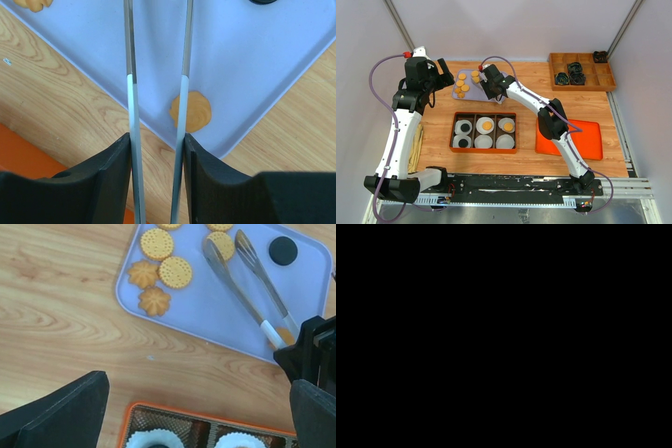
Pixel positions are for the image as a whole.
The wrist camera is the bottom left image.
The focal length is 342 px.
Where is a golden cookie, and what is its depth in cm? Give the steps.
Pixel: (223, 240)
Endpoints: (214, 231), (232, 254)
Size in pixels = sqrt((232 - 214)^2 + (254 - 231)^2) = 29 px
True size ≈ 4.5 cm
Distance from the camera = focal length * true size / size in pixels = 342 * 4.5 / 29 = 53.1 cm
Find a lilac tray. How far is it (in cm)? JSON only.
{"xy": [206, 309], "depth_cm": 49.1}
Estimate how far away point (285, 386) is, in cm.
50.2
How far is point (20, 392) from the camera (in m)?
0.408
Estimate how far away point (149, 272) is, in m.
0.468
